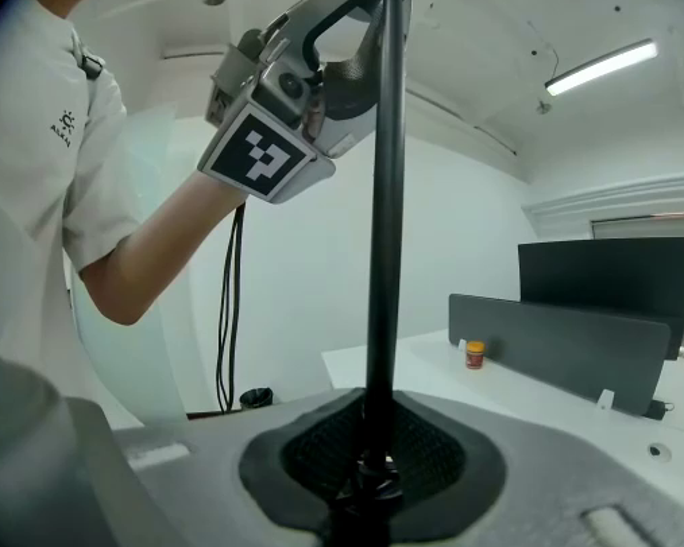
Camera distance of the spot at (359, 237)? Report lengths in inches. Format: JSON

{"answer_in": 66.4}

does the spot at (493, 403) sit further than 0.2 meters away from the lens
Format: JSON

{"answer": true}

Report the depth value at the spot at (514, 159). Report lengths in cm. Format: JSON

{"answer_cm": 258.2}

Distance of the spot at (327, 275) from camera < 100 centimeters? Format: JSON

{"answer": false}

